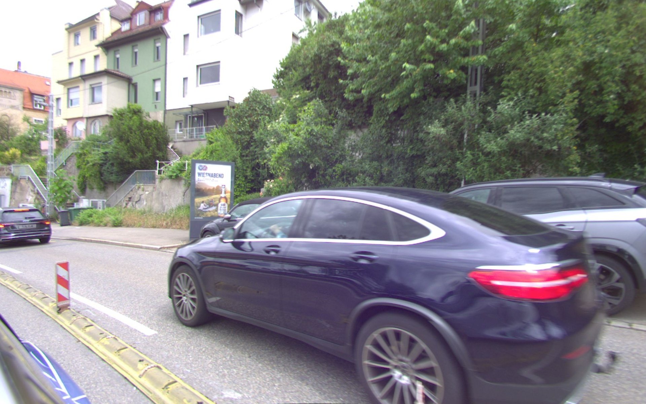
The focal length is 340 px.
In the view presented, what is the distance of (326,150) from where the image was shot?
960cm

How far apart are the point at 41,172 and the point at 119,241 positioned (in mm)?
24454

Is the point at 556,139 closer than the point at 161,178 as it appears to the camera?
Yes

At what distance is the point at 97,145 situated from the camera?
26611 mm

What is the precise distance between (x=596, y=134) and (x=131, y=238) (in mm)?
14129

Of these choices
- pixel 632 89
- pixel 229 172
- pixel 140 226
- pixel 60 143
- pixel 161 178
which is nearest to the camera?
pixel 632 89

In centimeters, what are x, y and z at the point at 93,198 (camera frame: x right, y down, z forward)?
(-1682, -16, 2512)

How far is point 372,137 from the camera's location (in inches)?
445

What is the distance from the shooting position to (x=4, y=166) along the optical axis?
111ft

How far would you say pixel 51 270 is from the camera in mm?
7621

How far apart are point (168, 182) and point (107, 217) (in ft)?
13.3

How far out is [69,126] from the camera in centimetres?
3286

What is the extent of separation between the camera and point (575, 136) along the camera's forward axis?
6031 millimetres

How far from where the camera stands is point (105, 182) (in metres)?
23.3

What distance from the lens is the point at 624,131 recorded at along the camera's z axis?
23.5ft

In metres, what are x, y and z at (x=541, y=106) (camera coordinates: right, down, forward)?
(4.51, -1.85, 6.77)

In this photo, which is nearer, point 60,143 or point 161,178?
point 161,178

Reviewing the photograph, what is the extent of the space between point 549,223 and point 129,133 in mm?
24152

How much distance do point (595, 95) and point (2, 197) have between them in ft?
126

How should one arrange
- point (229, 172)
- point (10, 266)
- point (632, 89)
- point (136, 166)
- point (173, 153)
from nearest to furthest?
1. point (632, 89)
2. point (10, 266)
3. point (229, 172)
4. point (136, 166)
5. point (173, 153)

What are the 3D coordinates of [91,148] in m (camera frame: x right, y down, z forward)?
(-17.69, -3.93, 26.18)

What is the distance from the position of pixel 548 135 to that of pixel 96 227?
69.0 ft
